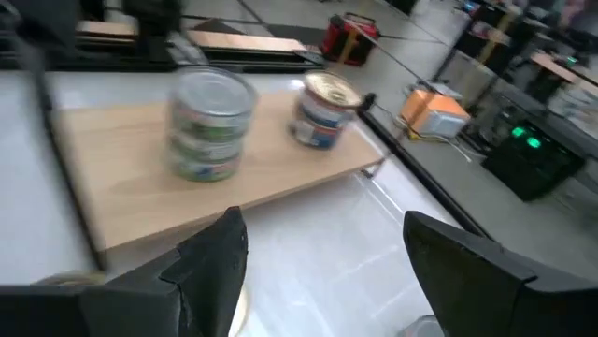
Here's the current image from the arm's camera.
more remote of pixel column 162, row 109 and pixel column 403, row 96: pixel column 403, row 96
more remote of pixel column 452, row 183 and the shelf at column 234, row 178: pixel column 452, row 183
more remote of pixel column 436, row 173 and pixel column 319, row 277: pixel column 436, row 173
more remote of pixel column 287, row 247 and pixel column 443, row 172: pixel column 443, row 172
